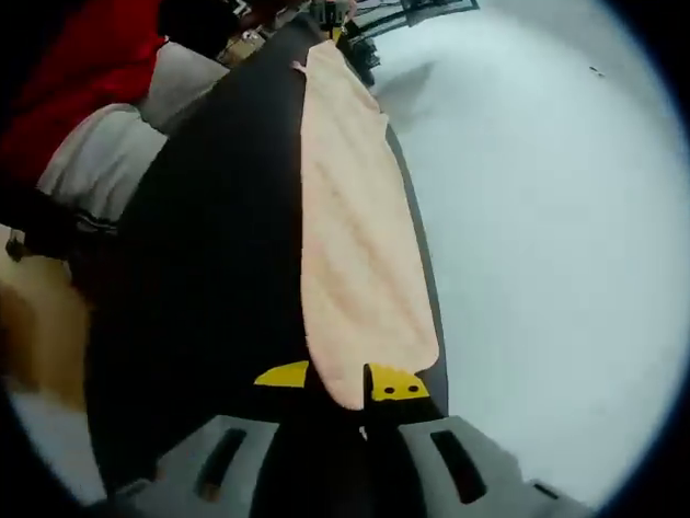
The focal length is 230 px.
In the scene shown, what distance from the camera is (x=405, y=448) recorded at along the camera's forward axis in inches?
1.94

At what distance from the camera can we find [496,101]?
2.320 ft

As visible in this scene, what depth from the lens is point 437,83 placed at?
3.036 ft

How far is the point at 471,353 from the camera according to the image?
55.6cm

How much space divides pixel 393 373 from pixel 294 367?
0.155 feet

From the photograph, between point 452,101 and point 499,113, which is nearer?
point 499,113

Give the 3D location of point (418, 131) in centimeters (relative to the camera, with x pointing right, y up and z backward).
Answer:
(33.9, 57.9, -90.1)

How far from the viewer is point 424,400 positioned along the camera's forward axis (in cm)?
7.4

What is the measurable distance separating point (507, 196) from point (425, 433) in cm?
81.2

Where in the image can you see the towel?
[349, 225]

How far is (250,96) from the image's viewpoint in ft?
0.47

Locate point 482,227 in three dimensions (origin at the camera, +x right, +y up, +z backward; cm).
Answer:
(44.4, 10.2, -64.7)

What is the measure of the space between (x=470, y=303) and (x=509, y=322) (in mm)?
140

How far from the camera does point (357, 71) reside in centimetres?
109.3

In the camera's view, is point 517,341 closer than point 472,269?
Yes

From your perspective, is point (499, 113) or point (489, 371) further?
point (499, 113)

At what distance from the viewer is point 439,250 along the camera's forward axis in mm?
712

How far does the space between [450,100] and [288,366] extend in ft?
4.10
